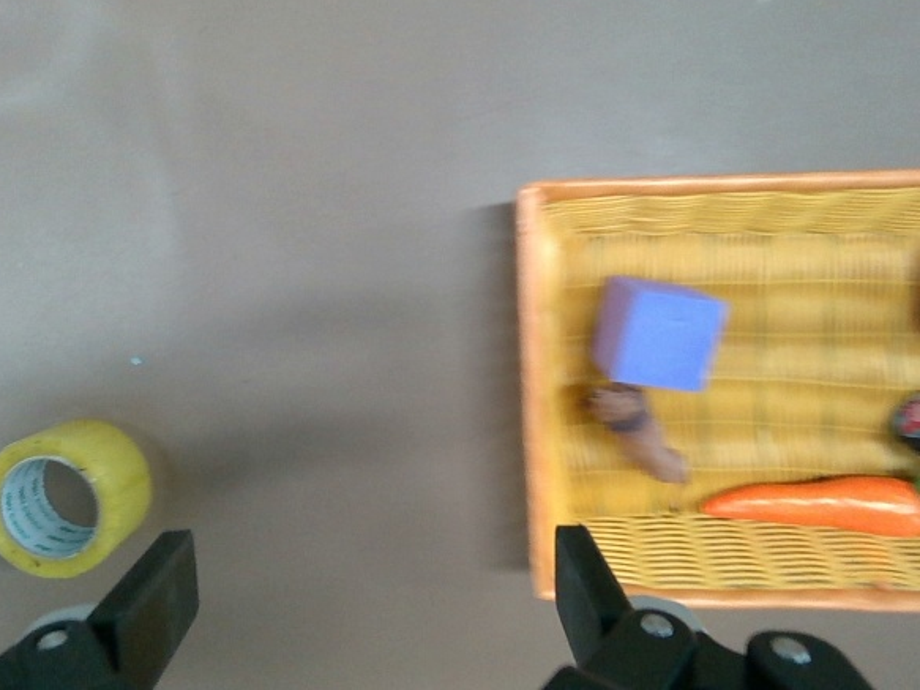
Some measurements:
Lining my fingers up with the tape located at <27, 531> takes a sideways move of eleven inches to the left.
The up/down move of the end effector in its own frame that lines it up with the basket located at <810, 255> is three inches up.
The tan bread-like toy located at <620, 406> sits ten inches from the gripper's fingertips.
